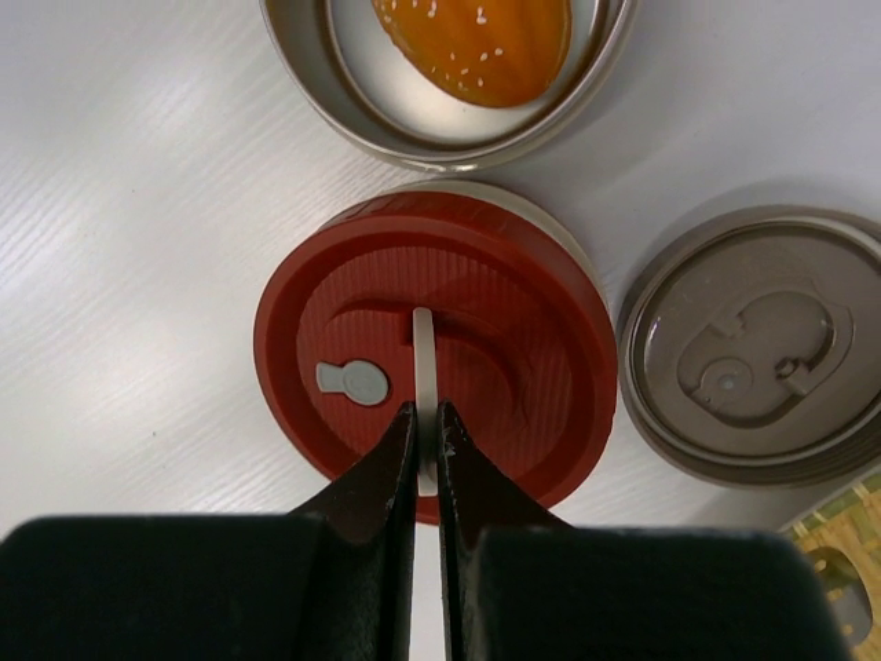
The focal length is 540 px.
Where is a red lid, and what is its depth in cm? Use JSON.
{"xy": [525, 336], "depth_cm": 14.4}
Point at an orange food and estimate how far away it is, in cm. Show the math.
Position in the image: (493, 54)
Endpoints: (404, 53), (566, 53)
Span in the image = 566 - 404 = 162 px
Physical span ≈ 5.2 cm
Depth = focal length × physical span / span in the image = 540 × 5.2 / 162 = 17.3 cm
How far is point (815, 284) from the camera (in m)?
0.20
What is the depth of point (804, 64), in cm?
18.5
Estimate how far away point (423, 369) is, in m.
0.14
